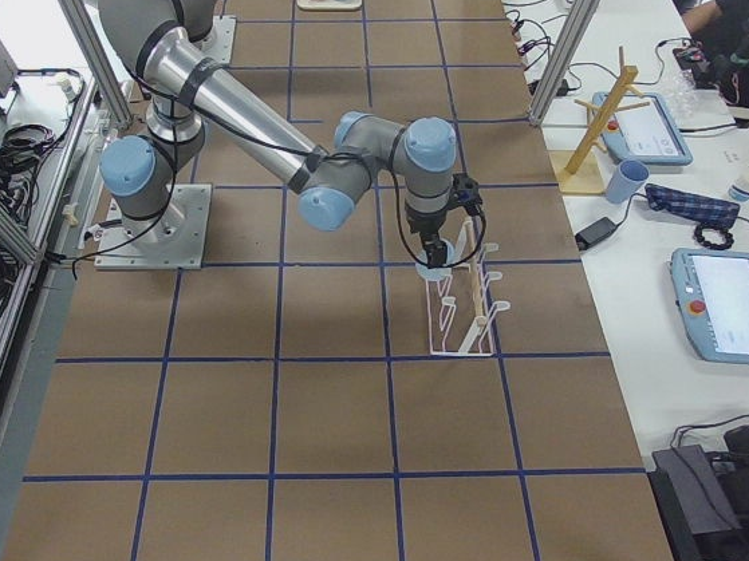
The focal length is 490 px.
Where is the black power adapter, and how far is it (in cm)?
(594, 233), 127.9 cm
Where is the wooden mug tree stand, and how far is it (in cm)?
(582, 170), 139.7 cm
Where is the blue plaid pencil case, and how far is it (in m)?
(667, 201), 1.319 m
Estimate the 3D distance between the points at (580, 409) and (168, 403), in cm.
84.0
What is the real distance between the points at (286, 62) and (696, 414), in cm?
142.9
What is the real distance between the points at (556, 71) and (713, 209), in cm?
55.7
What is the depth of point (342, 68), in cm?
152.3
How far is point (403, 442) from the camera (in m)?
0.97
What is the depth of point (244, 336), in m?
1.09
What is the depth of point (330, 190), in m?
0.71
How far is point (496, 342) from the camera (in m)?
1.07
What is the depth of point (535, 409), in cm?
100.0
